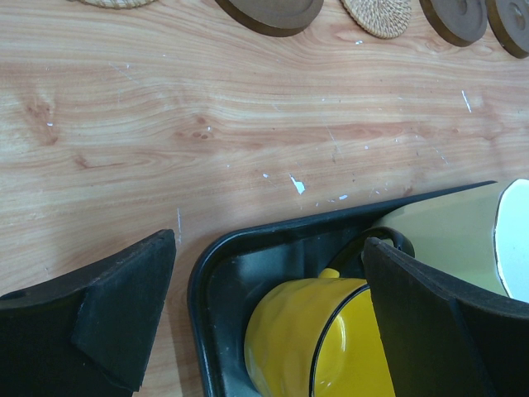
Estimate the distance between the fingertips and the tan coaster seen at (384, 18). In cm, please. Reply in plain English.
Distance is 27.8 cm.
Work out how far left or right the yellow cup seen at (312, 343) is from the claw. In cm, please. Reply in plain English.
I'd say 2.0 cm right.
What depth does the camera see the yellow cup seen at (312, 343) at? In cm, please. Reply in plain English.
I'd say 14.0 cm.
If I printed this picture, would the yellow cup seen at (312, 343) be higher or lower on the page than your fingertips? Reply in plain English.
In the picture, the yellow cup seen at (312, 343) appears lower than the fingertips.
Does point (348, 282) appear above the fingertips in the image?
No.
